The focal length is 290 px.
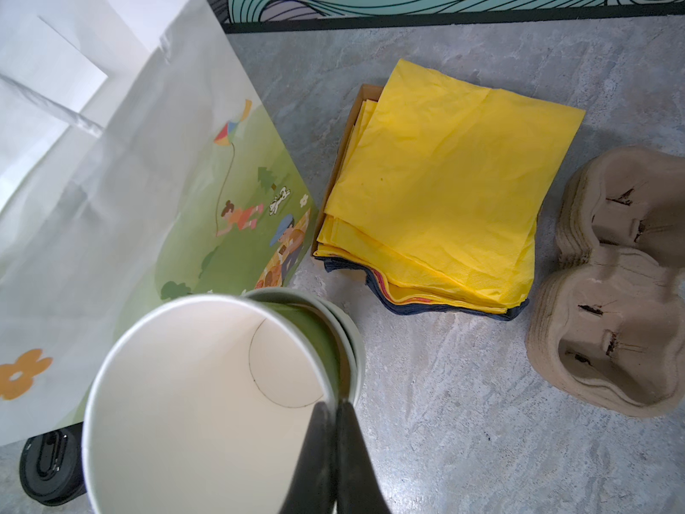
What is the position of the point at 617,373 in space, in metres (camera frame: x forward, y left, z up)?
(0.276, -0.250, -0.099)

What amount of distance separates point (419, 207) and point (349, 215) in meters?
0.076

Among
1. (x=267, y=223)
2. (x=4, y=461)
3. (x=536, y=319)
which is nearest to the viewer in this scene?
(x=267, y=223)

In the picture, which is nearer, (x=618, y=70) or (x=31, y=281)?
(x=31, y=281)

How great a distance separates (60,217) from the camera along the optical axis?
10.3 centimetres

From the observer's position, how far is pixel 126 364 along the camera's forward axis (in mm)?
100

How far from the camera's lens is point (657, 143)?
0.362 m

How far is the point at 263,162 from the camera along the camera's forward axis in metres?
0.200

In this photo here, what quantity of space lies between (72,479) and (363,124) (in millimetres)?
478

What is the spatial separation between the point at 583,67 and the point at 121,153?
52.7cm

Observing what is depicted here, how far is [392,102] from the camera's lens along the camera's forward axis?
13.09 inches

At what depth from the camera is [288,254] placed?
0.321 meters

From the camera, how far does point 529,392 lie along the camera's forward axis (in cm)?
31.9

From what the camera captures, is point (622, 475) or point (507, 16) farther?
point (507, 16)

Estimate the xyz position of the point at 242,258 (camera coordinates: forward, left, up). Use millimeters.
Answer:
(240, 84, -1)

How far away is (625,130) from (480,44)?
0.679 ft

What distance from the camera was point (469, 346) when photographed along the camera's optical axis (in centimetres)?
33.1
